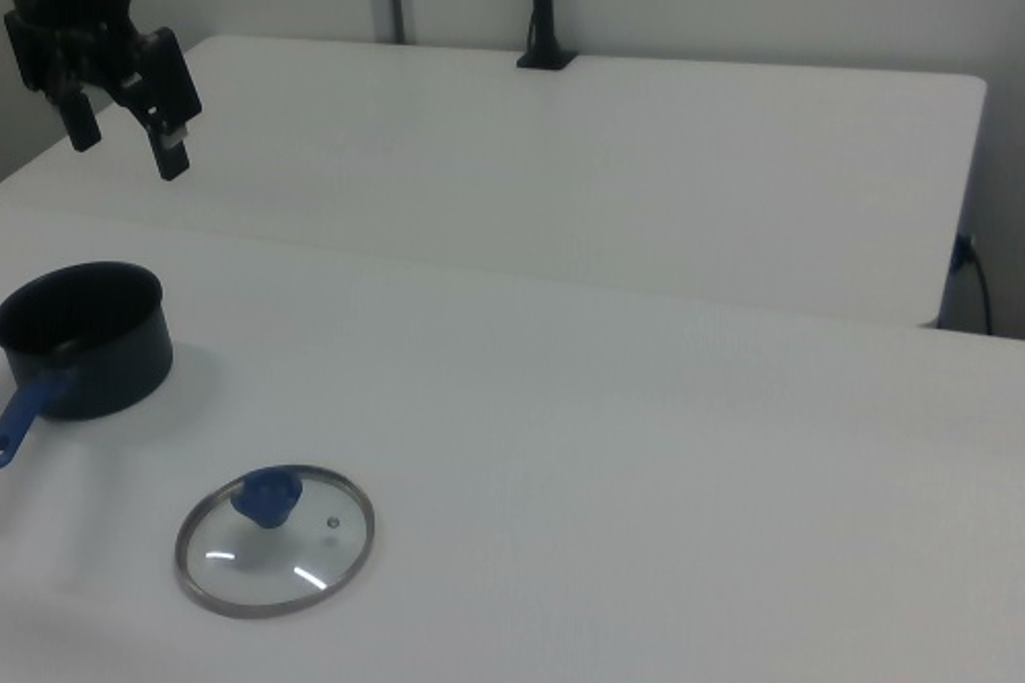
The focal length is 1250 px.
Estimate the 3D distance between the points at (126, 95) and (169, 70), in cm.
3.7
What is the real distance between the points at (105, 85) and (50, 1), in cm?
6.6
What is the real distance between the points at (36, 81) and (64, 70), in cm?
4.8
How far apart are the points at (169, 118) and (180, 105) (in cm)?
1.4
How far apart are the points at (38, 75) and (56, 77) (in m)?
0.036
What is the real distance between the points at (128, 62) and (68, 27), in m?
0.049
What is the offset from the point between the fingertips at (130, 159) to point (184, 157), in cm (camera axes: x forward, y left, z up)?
-3.8, -4.3, -0.3
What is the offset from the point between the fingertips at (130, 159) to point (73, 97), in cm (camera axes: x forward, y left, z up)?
0.2, 4.0, 4.3
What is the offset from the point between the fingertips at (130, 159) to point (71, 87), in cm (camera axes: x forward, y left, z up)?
-0.1, 4.1, 5.0
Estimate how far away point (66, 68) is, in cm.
82.3
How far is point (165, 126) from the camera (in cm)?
79.0
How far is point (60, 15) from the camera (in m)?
0.760
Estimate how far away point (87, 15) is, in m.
0.763
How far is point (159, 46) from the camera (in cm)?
76.9
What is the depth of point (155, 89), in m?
0.776
